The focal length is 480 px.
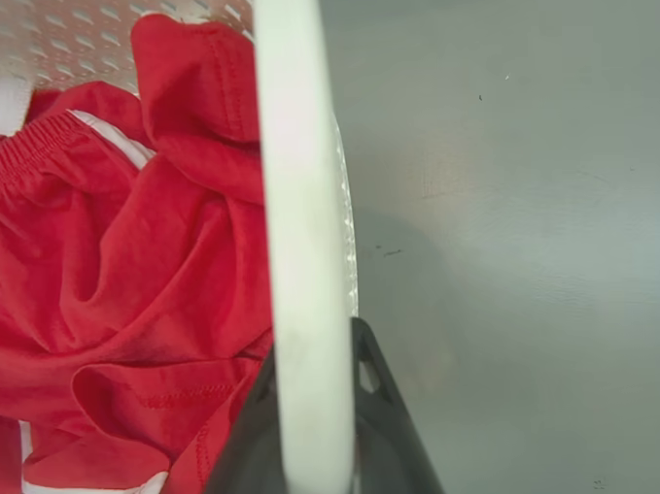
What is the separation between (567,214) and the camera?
0.366 m

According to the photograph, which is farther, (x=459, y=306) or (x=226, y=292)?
(x=459, y=306)

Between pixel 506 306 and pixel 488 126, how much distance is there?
0.460ft

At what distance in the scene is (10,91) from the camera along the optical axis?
0.214 metres

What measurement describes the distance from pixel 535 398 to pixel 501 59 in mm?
263

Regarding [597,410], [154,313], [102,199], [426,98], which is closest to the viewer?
[154,313]

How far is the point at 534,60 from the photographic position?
380mm

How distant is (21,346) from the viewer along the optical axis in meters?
0.182

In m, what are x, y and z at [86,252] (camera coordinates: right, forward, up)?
(-0.089, 0.180, -0.002)

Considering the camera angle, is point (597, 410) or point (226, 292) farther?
point (597, 410)

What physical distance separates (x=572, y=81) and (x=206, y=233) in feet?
1.049

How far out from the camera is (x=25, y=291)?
178 millimetres

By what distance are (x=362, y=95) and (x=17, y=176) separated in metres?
0.286

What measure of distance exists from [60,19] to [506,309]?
1.076ft

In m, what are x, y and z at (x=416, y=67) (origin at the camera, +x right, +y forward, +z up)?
(0.069, 0.406, 0.141)

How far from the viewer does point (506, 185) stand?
0.381 m

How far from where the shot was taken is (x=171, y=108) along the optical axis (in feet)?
0.517

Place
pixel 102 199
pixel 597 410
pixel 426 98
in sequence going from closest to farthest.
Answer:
pixel 102 199, pixel 597 410, pixel 426 98

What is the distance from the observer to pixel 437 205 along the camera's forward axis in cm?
39.6

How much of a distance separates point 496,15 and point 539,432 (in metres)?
0.324

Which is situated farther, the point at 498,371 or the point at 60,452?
the point at 498,371

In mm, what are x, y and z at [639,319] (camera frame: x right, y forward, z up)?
(229, 344, -53)

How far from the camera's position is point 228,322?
176 mm
